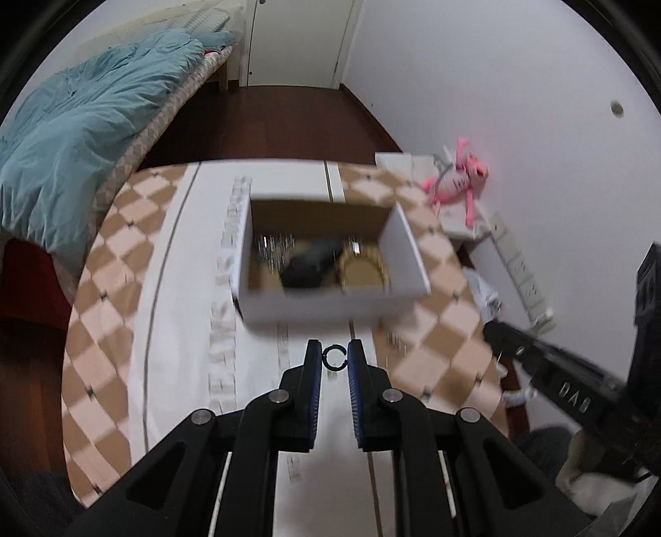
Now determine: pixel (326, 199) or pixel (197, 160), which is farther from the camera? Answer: Pixel (197, 160), by depth.
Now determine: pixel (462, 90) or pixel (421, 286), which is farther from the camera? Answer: Pixel (462, 90), by depth.
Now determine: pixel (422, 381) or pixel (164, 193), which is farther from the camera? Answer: Pixel (164, 193), by depth.
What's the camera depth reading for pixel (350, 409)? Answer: It's roughly 23.1 centimetres from the lens.
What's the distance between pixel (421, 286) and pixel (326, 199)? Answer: About 13.9 centimetres.
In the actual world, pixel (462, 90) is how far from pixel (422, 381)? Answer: approx 111.2 centimetres
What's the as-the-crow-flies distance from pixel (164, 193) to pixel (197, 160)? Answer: About 94.6 centimetres, straight-line.
